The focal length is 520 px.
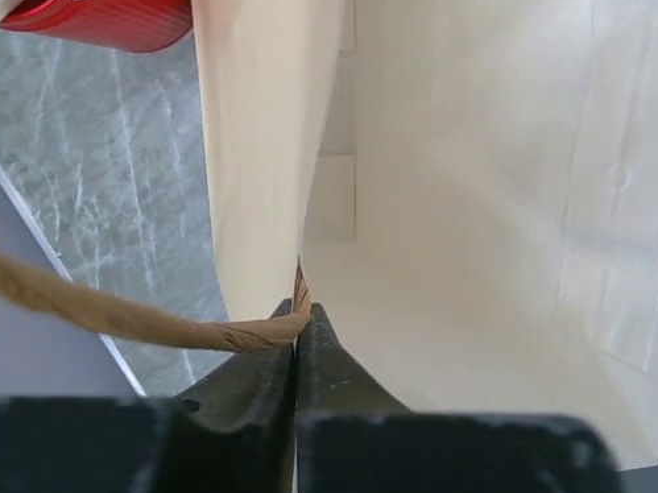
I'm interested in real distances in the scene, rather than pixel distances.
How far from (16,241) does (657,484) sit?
579 mm

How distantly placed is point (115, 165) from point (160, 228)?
60 millimetres

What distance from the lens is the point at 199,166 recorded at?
1.300ft

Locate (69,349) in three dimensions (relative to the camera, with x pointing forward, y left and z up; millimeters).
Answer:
(443, 226, -90)

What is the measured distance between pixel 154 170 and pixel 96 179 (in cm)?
4.9

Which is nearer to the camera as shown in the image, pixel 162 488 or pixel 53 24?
pixel 162 488

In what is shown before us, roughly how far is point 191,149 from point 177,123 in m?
0.022

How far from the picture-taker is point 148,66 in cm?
37.8

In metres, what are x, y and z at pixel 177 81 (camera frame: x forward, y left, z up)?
(0.380, 0.112, 0.122)

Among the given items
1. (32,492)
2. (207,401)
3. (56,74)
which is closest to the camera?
(32,492)

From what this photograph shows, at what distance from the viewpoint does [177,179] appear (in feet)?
1.314

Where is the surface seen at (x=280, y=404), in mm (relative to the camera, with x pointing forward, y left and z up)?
(80, 8, -24)

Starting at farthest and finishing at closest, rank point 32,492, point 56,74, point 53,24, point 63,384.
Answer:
point 63,384 → point 56,74 → point 53,24 → point 32,492

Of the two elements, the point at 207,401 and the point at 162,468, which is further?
the point at 207,401

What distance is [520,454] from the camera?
1.26 inches

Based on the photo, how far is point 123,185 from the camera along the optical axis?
0.405 meters

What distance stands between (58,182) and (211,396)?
0.391 m

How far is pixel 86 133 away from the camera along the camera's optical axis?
396 mm

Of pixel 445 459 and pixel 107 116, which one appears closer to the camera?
pixel 445 459

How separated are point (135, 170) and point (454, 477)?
410mm

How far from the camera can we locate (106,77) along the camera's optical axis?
0.383 metres

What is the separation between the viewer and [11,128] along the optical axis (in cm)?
40.0

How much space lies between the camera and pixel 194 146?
392mm
